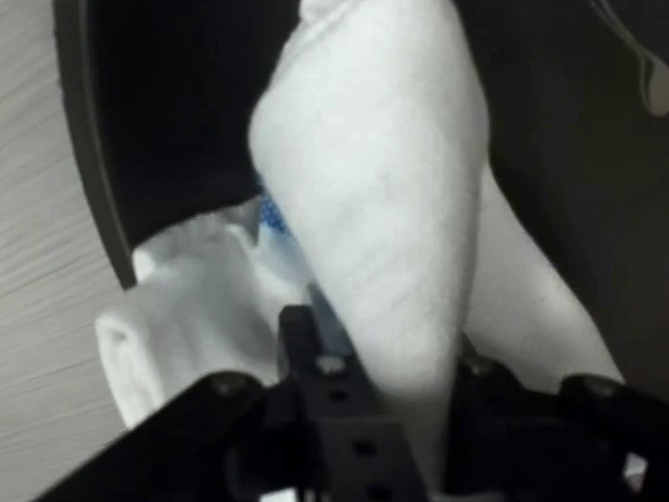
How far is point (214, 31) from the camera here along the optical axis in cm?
16.1

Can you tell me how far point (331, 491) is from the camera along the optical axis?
0.092 meters

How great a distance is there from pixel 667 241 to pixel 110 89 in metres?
0.133

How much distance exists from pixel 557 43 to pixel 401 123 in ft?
0.149

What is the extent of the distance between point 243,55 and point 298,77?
3.2cm

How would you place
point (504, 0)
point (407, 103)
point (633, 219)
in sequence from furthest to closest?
1. point (633, 219)
2. point (504, 0)
3. point (407, 103)

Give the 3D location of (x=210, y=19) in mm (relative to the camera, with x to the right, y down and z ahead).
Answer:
(-28, -53, 159)

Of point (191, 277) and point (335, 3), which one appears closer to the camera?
point (335, 3)

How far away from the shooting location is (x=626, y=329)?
0.195m

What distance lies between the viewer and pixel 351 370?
131 mm

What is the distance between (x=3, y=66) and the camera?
0.622 ft

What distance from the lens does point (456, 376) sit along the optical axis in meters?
0.132

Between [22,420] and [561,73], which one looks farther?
[22,420]

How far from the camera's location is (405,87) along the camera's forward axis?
5.27 inches

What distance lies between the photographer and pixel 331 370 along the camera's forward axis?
13.0cm

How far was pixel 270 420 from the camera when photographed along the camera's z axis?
12.1 centimetres

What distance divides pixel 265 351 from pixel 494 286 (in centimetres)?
5.6

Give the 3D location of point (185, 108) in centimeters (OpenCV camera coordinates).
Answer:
(-3.6, -3.4, 16.6)

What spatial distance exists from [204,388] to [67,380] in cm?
17.0

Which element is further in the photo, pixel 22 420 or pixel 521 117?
pixel 22 420

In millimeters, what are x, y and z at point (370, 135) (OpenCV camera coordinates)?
(7, -22, 135)

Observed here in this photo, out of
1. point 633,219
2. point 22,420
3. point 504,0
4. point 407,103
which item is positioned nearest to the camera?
point 407,103

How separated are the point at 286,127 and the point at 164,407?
6.1cm
